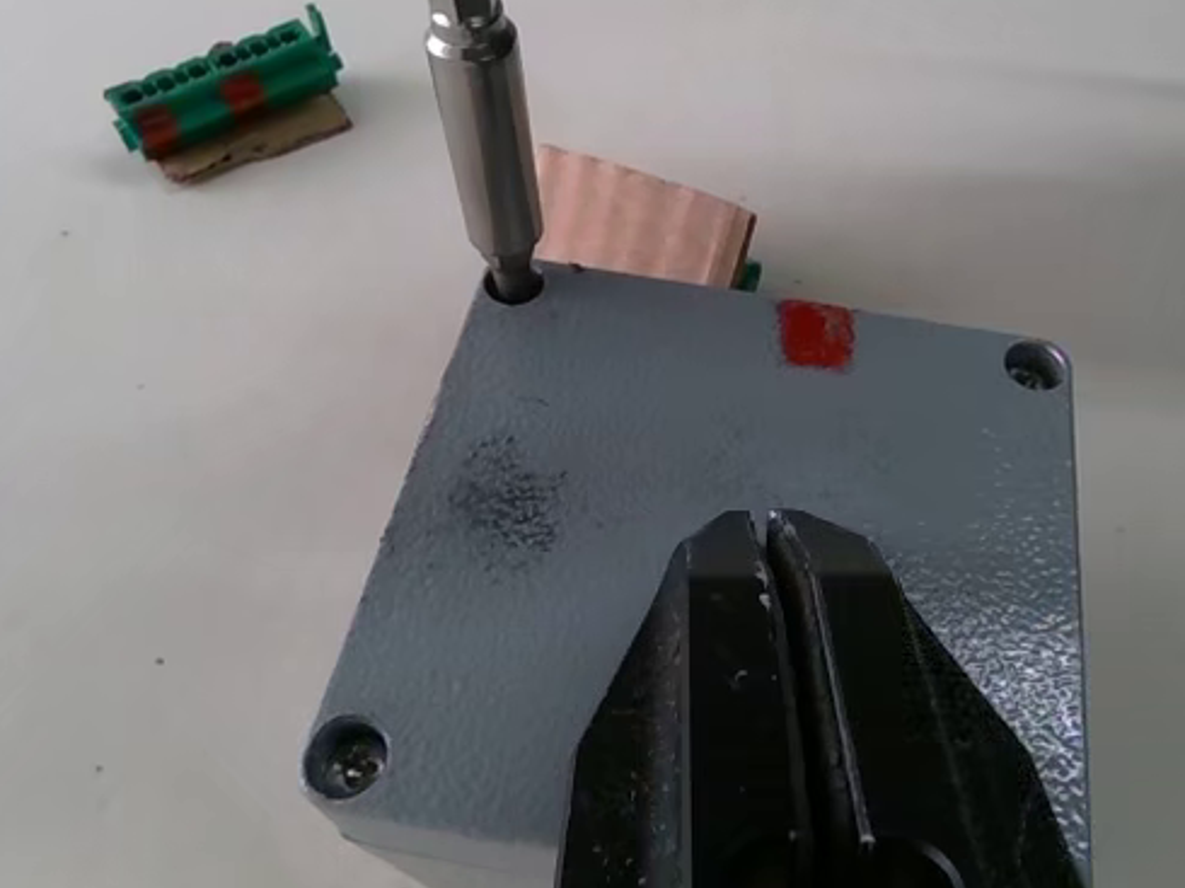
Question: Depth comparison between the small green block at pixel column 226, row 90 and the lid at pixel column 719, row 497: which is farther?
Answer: the small green block

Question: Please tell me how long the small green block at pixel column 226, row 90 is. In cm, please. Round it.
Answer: 5 cm

